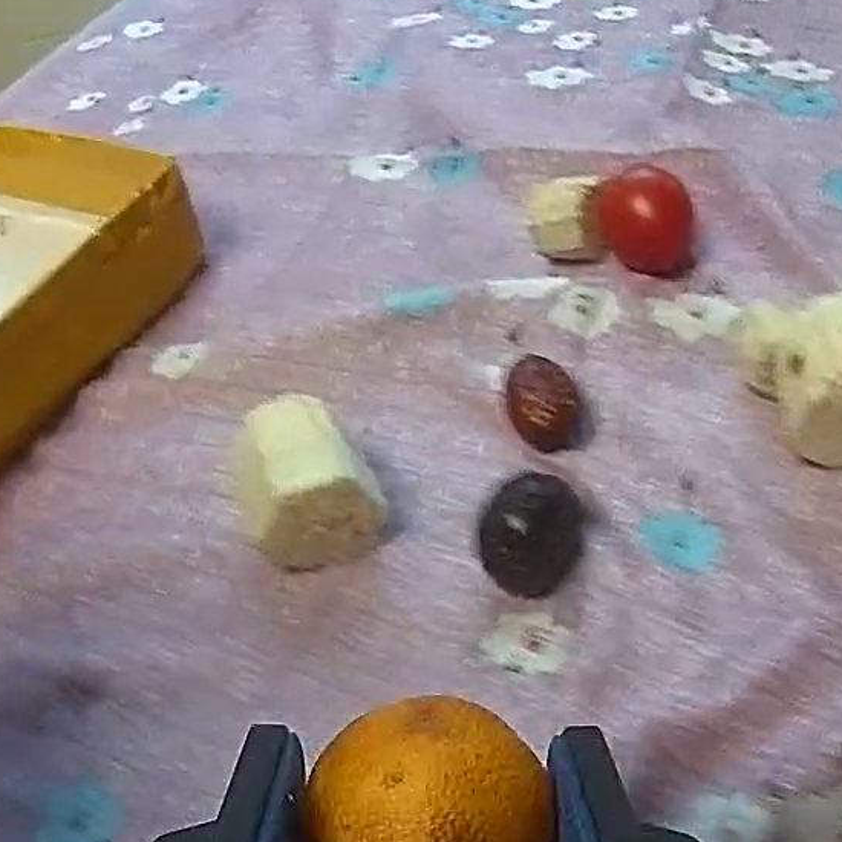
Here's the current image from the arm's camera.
Prompt: Assess: is the dark plum-like fruit at (535, 533) narrow enough for a finger spread of 0.4 inches?
A) No
B) Yes
Response: A

Prompt: As the frame is displayed, does the red date sit down or up from the dark plum-like fruit at (535, 533)?
A) down
B) up
Response: B

